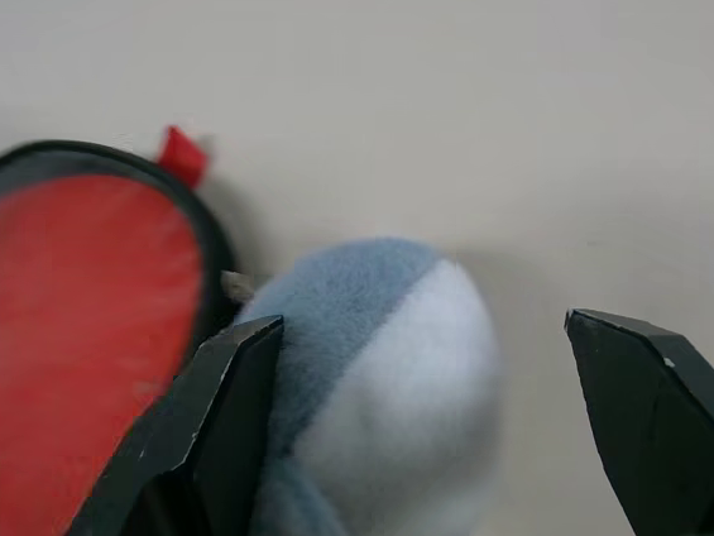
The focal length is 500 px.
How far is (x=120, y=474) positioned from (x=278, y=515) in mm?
29

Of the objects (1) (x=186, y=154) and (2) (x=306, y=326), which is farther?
(1) (x=186, y=154)

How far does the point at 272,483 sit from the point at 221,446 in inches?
0.79

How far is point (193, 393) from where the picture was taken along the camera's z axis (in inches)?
2.73

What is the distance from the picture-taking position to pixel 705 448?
61 millimetres

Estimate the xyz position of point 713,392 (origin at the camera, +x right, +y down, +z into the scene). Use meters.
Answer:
(0.048, 0.017, 0.065)

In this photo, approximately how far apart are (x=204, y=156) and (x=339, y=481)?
156 mm

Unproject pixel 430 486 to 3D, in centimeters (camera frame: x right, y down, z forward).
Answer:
(1.4, 4.0, 9.1)

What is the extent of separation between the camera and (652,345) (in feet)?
0.244

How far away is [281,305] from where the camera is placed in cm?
10.5

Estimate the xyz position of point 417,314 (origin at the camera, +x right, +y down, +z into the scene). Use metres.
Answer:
(0.012, 0.009, 0.098)

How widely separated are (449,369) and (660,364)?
1.41 inches

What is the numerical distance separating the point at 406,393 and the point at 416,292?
0.067 feet

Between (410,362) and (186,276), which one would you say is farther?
(186,276)

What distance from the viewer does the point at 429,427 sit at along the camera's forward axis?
0.300 ft

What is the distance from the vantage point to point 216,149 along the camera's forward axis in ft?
0.671

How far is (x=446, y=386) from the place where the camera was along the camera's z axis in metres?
0.093

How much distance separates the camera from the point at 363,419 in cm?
8.9

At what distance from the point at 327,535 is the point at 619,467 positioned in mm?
49

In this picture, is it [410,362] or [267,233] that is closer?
[410,362]

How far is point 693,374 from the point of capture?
6.8 cm
